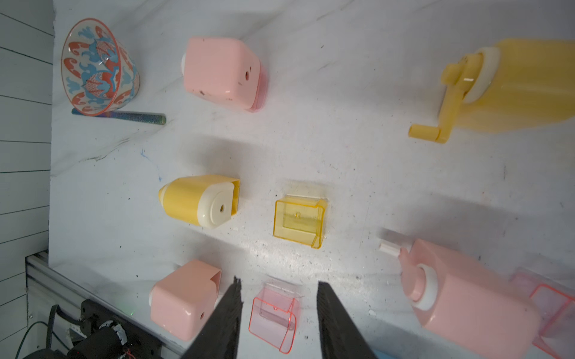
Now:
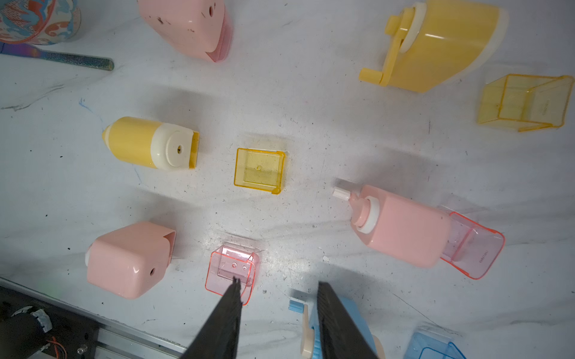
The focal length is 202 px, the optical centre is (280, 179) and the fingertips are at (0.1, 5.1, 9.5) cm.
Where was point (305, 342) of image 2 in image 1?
out of view
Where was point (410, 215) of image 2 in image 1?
[481, 302]
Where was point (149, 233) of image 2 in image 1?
[198, 278]
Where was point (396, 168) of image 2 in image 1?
[458, 219]
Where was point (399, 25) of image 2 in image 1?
[462, 75]
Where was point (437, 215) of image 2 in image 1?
[520, 306]
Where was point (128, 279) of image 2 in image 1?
[182, 322]
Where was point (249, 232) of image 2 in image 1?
[290, 276]
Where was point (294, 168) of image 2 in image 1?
[335, 216]
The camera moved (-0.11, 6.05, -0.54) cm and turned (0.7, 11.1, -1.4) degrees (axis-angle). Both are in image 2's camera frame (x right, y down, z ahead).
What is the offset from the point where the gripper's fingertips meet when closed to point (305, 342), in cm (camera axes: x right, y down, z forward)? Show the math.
Same point in image 1: out of view, so can't triangulate
Depth by eye ≈ 21.1 cm
Right of the camera ≈ 2.6 cm
Down from the camera ≈ 15.9 cm
Offset = (right, down, depth) − fingertips = (2.6, 15.9, 21.1) − (0.1, 5.1, 9.5) = (2.5, 10.8, 11.6) cm
Between the fingers? no
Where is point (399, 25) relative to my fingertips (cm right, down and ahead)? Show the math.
Same point in image 1: (462, 75)
Lens distortion: small
With the camera's turn undone = (462, 75) rotated by (-0.7, -11.1, 1.4) degrees = (402, 95)
Shift in y = 95 − 25 = 70 px
Pixels from centre = 95 − 179 = -84 px
Depth = (focal length × move down − pixels from centre × move ahead) ÷ shift = (202 × 6.05 − (-84) × (-0.54)) ÷ 70 = (1222.1 − 45.36) ÷ 70 = 1176.74 ÷ 70 = 16.8 cm
Right of the camera ≈ 10.1 cm
Down from the camera ≈ -12.0 cm
Offset = (right, down, depth) − fingertips = (10.1, -12.0, 16.8) − (0.1, 5.1, 9.5) = (10.0, -17.1, 7.3) cm
Between the fingers? no
